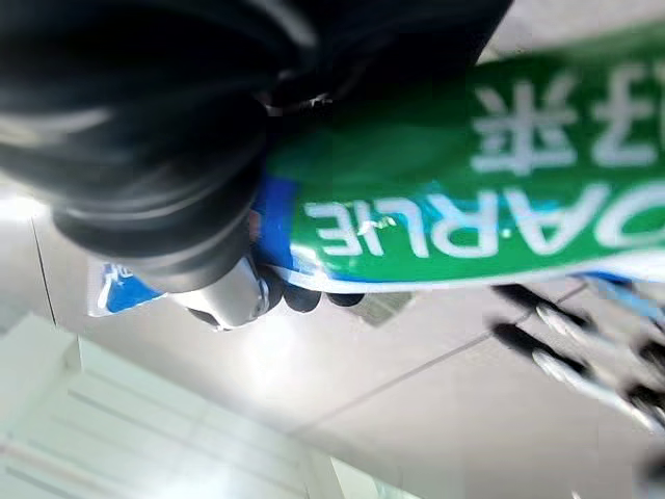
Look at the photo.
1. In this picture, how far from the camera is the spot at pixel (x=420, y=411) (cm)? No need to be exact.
99 centimetres
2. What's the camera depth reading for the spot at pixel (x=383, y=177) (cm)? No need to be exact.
9 centimetres
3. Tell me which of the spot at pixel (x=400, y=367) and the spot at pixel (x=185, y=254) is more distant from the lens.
The spot at pixel (x=400, y=367)
